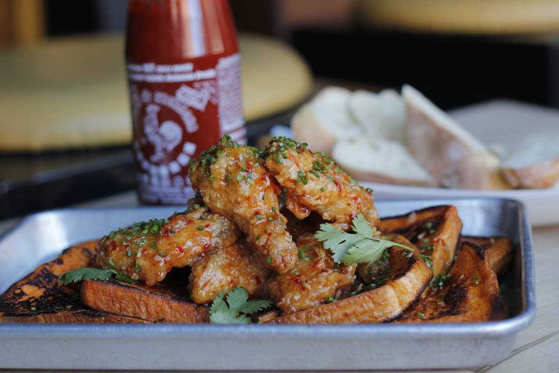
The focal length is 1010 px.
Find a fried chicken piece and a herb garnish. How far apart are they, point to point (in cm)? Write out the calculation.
Fried chicken piece: pixel (165, 244), depth ≈ 55.7 cm
Herb garnish: pixel (354, 243), depth ≈ 55.4 cm
Difference in the image plane ≈ 10.4 cm
Depth difference = 55.7 − 55.4 = 0.3 cm
Distance = √(difference in the image plane² + depth difference²) = √(10.4² + 0.3²) = 10.4 cm
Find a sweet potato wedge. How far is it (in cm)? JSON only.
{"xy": [373, 299], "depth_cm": 51.9}
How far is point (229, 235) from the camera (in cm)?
56.7
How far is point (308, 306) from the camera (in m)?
0.53
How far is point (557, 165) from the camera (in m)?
0.79
